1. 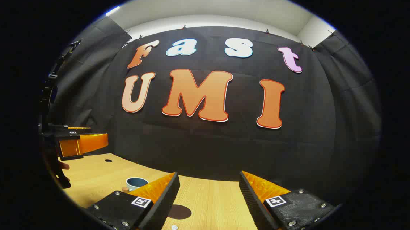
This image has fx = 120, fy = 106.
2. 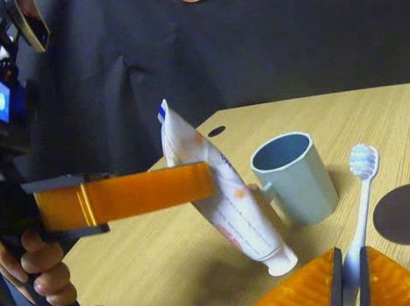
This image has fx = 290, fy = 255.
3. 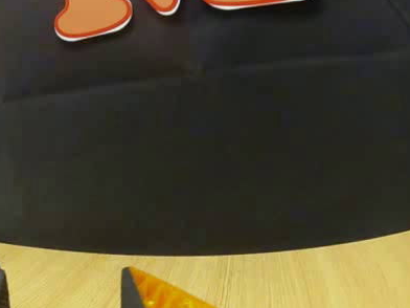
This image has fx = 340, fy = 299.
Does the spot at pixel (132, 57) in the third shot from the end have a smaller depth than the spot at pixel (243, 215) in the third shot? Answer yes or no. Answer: No
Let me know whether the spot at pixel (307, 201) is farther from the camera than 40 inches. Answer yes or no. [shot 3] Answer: No
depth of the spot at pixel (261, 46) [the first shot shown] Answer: Approx. 22.7 inches
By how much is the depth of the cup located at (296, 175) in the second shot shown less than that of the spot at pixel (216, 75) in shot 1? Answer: 10.7 inches
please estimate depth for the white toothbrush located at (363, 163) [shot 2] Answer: Approx. 5.2 inches
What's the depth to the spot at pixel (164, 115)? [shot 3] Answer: Approx. 17.4 inches
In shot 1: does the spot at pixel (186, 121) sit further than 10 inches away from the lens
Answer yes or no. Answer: Yes
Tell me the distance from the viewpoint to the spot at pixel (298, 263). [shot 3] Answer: Approx. 18.5 inches
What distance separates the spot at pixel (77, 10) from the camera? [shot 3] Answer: Approx. 15.7 inches
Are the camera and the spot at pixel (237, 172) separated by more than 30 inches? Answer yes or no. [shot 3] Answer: No
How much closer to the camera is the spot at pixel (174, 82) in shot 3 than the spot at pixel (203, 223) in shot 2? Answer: 3.8 inches
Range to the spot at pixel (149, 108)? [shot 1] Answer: Approx. 24.7 inches
